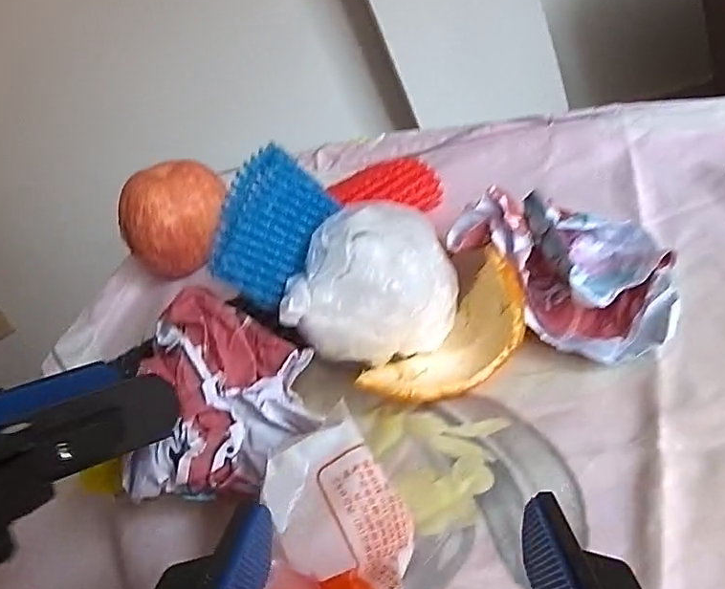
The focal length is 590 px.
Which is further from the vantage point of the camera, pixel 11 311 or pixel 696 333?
pixel 11 311

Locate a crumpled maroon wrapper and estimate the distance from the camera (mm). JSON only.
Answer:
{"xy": [222, 387], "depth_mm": 194}

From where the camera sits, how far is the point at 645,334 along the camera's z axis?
199mm

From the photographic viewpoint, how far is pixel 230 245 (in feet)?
0.706

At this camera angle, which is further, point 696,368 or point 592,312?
point 592,312

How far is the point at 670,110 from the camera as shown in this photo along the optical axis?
0.974 ft

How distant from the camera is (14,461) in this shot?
0.116 meters

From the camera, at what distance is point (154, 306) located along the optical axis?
0.384m

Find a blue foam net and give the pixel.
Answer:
(265, 234)

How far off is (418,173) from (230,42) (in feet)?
2.666

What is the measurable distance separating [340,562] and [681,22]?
56.07 inches

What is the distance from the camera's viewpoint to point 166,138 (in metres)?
1.067

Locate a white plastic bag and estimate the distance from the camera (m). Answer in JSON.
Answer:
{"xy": [380, 287], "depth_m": 0.207}

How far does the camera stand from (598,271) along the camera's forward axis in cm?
20.9

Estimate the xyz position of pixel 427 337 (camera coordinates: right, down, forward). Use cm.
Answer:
(2.4, 1.6, 21.9)

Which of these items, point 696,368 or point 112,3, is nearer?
point 696,368

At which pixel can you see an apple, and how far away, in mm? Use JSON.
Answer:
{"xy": [169, 229], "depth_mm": 368}

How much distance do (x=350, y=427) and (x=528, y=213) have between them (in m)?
0.134

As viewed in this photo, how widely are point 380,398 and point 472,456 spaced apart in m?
0.053

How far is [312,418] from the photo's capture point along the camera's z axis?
202mm

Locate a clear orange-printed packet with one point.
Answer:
(341, 540)

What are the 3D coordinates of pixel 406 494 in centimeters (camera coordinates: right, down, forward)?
(1.5, 6.9, 19.5)
